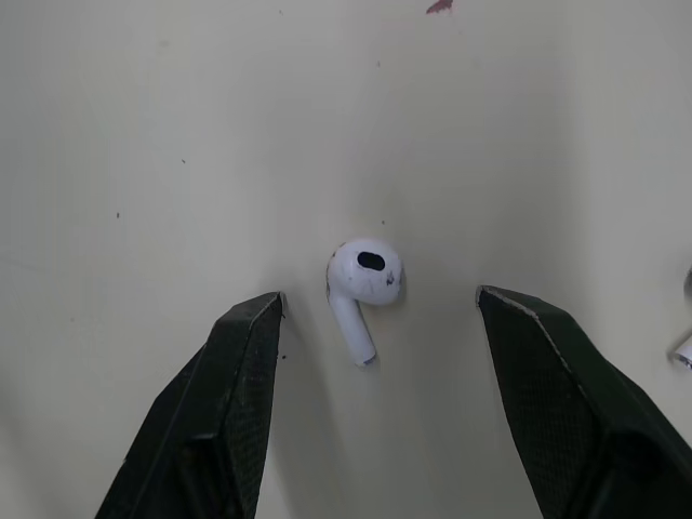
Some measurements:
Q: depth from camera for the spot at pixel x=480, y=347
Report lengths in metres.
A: approximately 0.104m
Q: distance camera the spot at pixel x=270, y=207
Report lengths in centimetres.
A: approximately 9.8cm
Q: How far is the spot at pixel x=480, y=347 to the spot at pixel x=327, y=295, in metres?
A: approximately 0.040m
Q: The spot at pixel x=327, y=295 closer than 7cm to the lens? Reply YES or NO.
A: NO
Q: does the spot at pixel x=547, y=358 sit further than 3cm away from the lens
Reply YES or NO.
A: YES
